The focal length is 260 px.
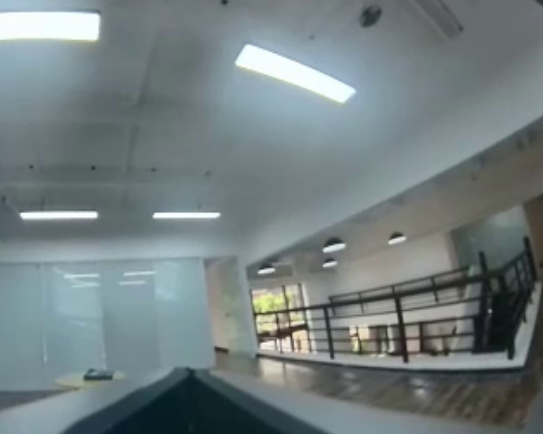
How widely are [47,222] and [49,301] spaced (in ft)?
4.791

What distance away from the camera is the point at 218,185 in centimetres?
484.6

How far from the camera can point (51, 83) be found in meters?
1.910

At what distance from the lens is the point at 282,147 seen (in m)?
4.361

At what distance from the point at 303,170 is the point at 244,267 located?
228.7 cm

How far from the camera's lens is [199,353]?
4234 millimetres

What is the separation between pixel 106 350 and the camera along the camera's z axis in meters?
3.274

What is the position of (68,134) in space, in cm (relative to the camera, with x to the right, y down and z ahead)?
(-245.5, -115.2, 257.7)

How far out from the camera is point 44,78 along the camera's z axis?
5.958 ft

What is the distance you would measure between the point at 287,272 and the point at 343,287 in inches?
48.37

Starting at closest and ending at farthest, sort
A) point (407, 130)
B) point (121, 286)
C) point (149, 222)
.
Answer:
point (407, 130) → point (121, 286) → point (149, 222)

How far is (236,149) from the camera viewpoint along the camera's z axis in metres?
4.081

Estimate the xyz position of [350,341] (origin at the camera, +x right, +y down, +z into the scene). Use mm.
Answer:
(1448, 2084, 4370)

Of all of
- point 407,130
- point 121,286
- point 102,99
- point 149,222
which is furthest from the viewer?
point 149,222

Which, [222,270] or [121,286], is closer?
[121,286]

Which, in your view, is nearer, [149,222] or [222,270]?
[149,222]

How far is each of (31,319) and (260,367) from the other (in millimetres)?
3917

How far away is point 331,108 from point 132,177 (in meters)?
3.174

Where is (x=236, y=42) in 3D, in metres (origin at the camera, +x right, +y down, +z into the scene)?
(-0.250, -1.734, 2.392)

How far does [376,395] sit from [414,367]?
83.8 centimetres

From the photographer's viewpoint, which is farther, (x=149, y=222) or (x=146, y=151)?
(x=149, y=222)

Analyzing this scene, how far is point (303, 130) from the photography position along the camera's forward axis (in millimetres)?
4060

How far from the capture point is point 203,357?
13.943 feet
